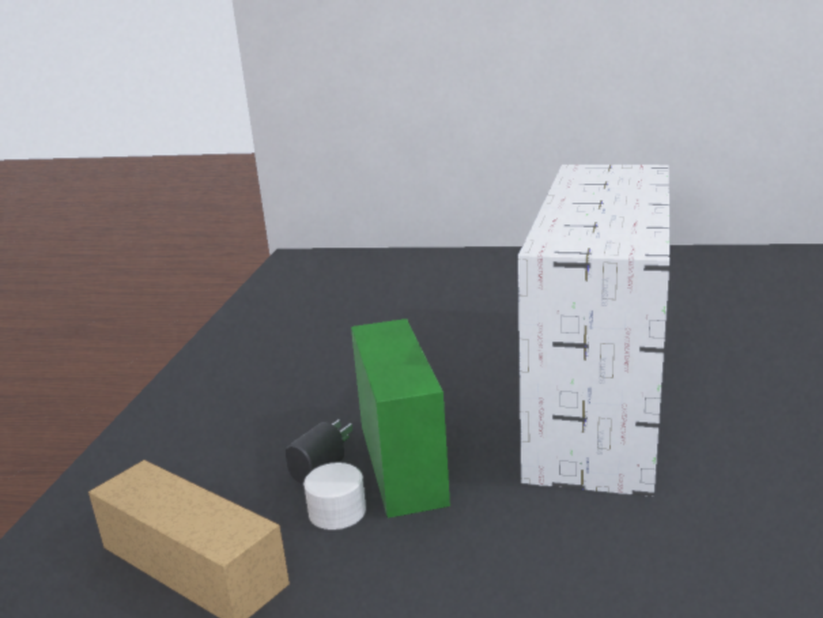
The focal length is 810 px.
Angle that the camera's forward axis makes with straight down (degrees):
67
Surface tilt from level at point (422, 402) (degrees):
88
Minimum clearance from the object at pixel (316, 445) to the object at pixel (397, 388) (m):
0.01
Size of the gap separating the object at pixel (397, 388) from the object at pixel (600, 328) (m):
0.06
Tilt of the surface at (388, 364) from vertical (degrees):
90
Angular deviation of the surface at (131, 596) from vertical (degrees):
90
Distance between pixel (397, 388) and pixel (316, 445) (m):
0.10
